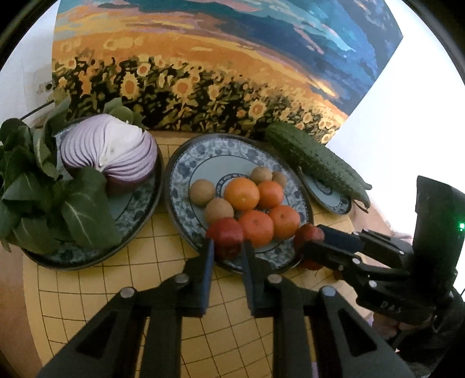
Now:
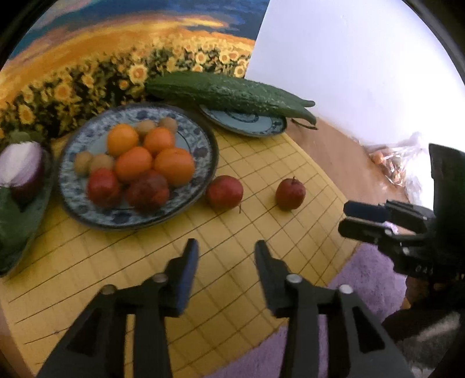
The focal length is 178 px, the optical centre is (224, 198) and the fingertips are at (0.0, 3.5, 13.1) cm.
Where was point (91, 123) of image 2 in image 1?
[205, 140]
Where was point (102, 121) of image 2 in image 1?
[214, 143]
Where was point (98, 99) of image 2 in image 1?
[212, 114]
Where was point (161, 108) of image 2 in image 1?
[271, 156]
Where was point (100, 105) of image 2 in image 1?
[211, 120]
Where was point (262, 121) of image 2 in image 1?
[334, 195]
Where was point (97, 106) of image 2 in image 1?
[207, 120]
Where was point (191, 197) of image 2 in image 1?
[293, 257]
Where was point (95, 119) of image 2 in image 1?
[208, 136]
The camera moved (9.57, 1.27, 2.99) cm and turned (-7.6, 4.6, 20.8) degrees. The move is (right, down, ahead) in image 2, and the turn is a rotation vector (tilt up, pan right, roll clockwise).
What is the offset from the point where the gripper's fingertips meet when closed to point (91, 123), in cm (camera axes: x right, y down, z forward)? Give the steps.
Same point in image 1: (205, 140)
Lens distortion: too large to triangulate
Depth: about 15.8 cm
Right of the camera: about -16.2 cm
Down from the camera: about -9.1 cm
From the fingertips = (right, down, depth) - fingertips = (-16.2, -9.1, 15.8) - (0.0, 3.5, 13.1) = (-16.2, -12.6, 2.7) cm
If I closed now, would that point be between the fingertips? no
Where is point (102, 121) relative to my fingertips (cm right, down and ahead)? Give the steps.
Same point in image 1: (214, 143)
Lens distortion: too large to triangulate
Depth: about 16.6 cm
Right of the camera: about -15.1 cm
Down from the camera: about -9.4 cm
From the fingertips = (right, down, depth) - fingertips = (-15.1, -9.4, 16.6) - (0.0, 3.5, 13.1) = (-15.1, -12.9, 3.5) cm
If I closed now, would that point be between the fingertips? no
